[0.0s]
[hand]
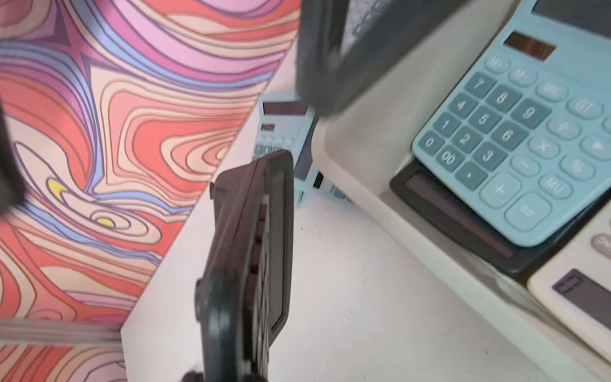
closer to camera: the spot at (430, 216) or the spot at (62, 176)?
The spot at (430, 216).
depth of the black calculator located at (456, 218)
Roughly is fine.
278 mm.
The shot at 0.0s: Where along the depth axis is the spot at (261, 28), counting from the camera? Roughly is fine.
565 mm.
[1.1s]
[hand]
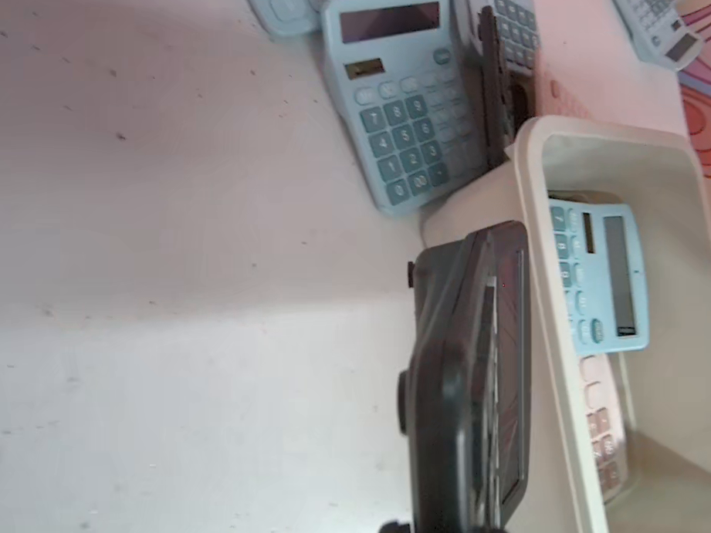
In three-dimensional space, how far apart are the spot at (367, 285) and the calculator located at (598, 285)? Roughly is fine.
188 mm.
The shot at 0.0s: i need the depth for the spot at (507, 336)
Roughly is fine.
163 mm.
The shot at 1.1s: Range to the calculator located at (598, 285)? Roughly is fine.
392 mm.
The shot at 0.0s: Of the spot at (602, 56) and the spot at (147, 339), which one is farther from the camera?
The spot at (147, 339).
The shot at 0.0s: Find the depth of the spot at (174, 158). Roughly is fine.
588 mm.
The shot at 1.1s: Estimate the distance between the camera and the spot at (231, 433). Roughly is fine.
324 mm.
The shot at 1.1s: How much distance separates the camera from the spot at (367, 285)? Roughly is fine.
376 mm.
